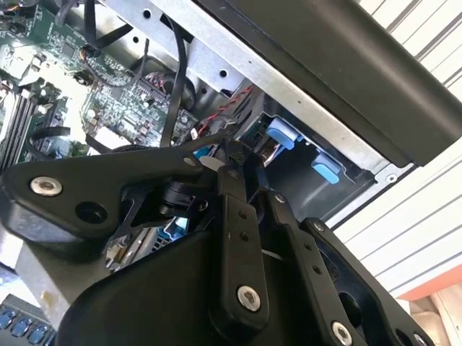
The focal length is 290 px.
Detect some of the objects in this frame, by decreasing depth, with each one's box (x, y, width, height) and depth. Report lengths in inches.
black cable: [129, 55, 29, 17]; 11.2 in
green circuit board: [0, 6, 197, 140]; 11.1 in
black cable: [80, 39, 69, 50]; 10.3 in
black cable: [160, 17, 27, 130]; 8.0 in
black cable: [85, 134, 27, 20]; 7.9 in
black cable: [84, 0, 49, 50]; 7.5 in
black cable: [26, 127, 44, 34]; 7.5 in
blue plastic latch: [311, 153, 30, 32]; 5.9 in
blue plastic latch: [266, 117, 33, 33]; 5.7 in

